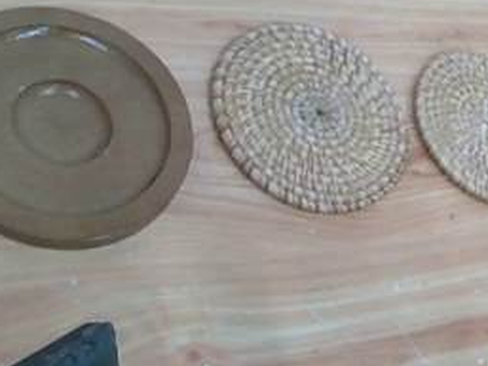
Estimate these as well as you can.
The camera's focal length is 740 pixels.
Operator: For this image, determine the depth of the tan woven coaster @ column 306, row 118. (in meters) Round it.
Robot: 0.37 m
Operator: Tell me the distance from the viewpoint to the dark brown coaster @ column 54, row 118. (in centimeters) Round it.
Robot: 31 cm
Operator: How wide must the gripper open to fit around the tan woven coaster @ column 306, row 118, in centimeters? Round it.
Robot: 10 cm
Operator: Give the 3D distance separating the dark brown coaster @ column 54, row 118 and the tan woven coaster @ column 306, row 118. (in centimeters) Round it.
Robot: 12 cm
